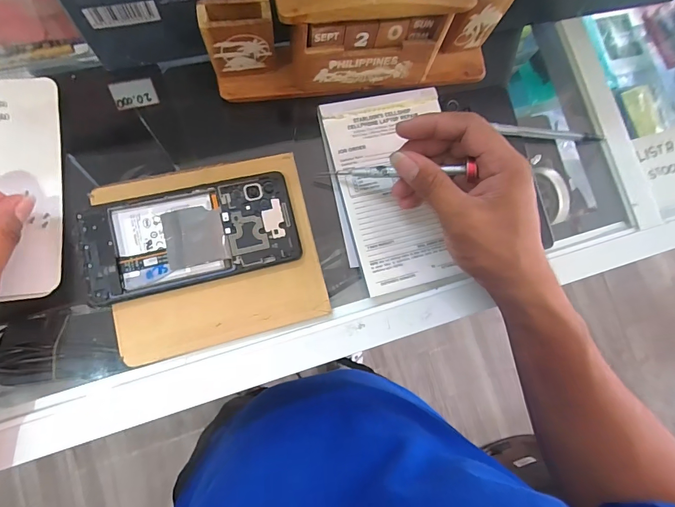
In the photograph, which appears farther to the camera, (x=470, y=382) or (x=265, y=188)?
(x=470, y=382)

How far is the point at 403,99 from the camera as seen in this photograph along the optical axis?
1.096 ft

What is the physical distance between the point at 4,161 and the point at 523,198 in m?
0.374

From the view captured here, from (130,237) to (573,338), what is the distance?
33.3 centimetres

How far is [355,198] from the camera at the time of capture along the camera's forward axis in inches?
12.33

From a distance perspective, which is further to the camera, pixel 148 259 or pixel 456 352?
pixel 456 352

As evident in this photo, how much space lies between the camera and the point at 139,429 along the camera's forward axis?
1.277m

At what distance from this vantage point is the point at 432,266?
31.8 centimetres

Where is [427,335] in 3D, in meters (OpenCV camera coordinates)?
(0.331, 0.303, 1.412)

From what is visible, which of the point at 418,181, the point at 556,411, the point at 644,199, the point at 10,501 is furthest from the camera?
the point at 10,501

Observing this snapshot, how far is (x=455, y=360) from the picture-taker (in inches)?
55.55

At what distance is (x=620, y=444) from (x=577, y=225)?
0.723 ft

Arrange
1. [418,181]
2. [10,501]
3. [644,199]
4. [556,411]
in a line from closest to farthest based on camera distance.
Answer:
[418,181]
[556,411]
[644,199]
[10,501]

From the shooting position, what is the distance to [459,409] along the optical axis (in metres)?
1.405

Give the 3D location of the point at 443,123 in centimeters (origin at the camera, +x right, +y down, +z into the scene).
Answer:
(7.1, -8.7, 25.8)

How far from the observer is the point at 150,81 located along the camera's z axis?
1.203ft

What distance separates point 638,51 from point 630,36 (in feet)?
0.094

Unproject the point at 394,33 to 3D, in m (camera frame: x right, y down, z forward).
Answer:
(0.043, -0.166, 0.289)

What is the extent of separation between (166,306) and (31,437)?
4.83 inches

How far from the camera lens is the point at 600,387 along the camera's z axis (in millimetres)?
283

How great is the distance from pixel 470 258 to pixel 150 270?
0.761ft

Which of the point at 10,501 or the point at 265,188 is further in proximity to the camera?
the point at 10,501

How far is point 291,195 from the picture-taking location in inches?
12.13
